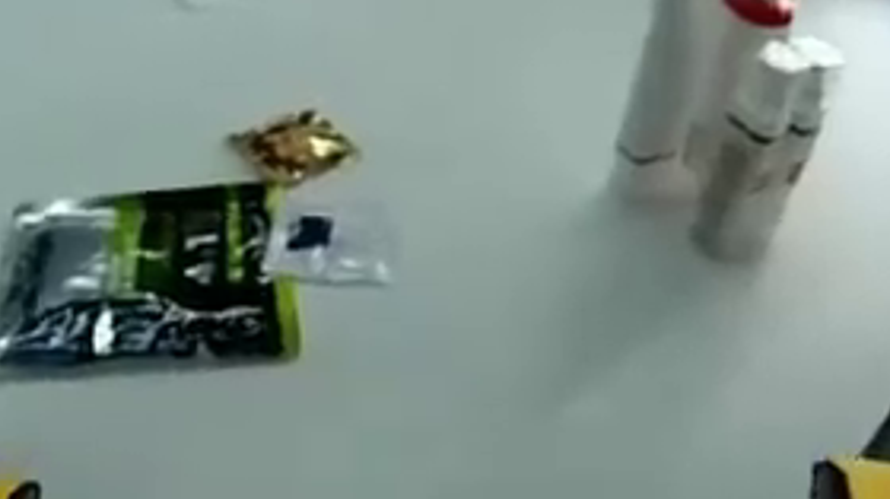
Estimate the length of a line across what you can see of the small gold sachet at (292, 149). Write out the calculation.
True size ≈ 6.1 cm
Edge pixels: (252, 164), (342, 131)
Apparent size = √((342 − 252)² + (164 − 131)²) = 96 px
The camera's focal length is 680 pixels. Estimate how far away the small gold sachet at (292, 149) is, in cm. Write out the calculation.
Depth = focal length × true size / apparent size = 680 × 6.1 / 96 = 43.2 cm
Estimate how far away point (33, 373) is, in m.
0.262
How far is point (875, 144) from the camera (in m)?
0.467
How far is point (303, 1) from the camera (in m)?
0.578
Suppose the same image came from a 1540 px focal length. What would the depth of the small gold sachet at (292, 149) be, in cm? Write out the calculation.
Depth = focal length × true size / apparent size = 1540 × 6.1 / 96 = 97.9 cm
